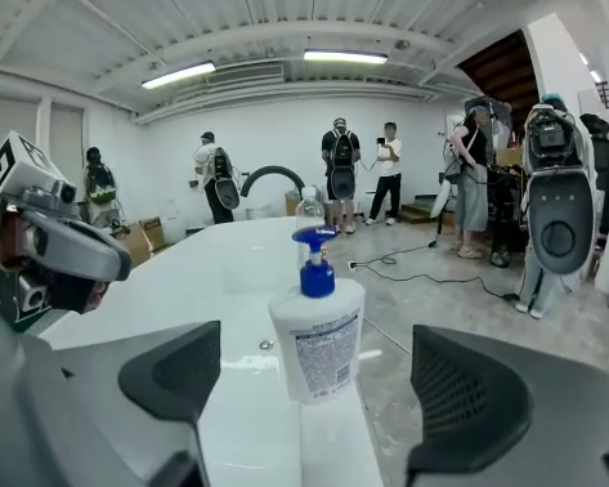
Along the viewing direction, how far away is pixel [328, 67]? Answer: 107.6 in.
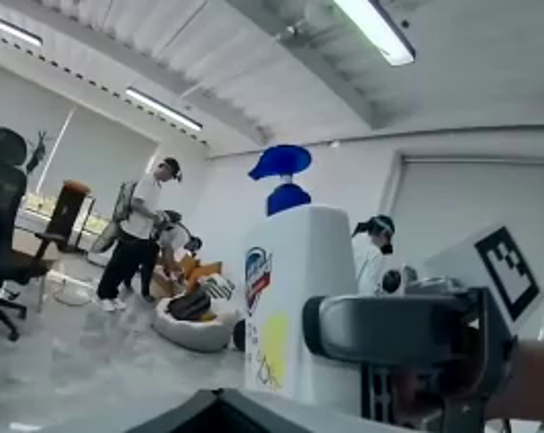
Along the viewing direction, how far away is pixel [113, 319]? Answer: 103.5 in.
